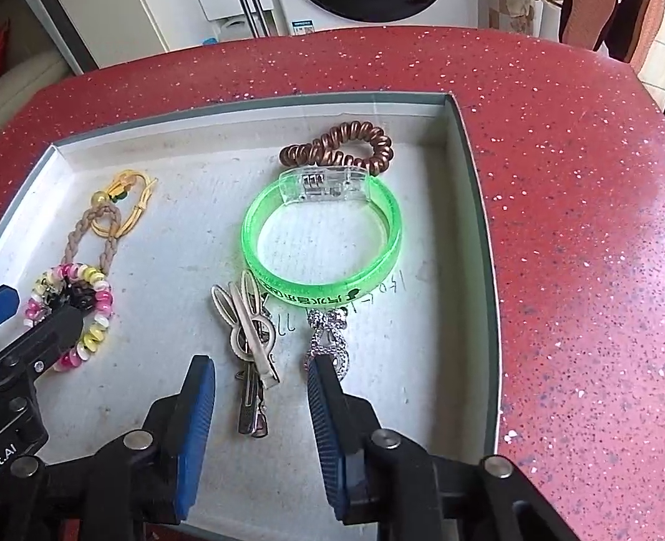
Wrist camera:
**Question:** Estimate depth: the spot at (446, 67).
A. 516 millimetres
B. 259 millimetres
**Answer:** B.

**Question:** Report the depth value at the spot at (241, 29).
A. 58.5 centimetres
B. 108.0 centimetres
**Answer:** B.

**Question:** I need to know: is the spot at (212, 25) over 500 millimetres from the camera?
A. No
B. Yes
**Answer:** B.

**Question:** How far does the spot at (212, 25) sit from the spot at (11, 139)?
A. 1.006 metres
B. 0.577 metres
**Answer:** A.

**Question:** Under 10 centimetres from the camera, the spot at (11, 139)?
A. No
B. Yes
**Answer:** A.

